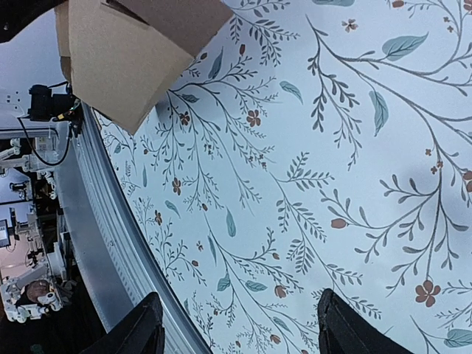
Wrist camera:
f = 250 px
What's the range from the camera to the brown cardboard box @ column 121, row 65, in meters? That's 0.151 meters.
